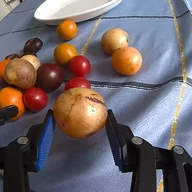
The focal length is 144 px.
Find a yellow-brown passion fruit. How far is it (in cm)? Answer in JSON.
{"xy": [80, 113], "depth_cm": 10.4}
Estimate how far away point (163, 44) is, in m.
0.19
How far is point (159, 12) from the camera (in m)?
0.24
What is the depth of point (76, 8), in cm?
35.6
